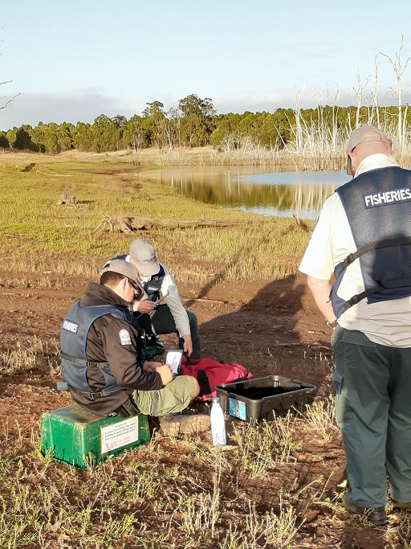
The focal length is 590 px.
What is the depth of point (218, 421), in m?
4.203
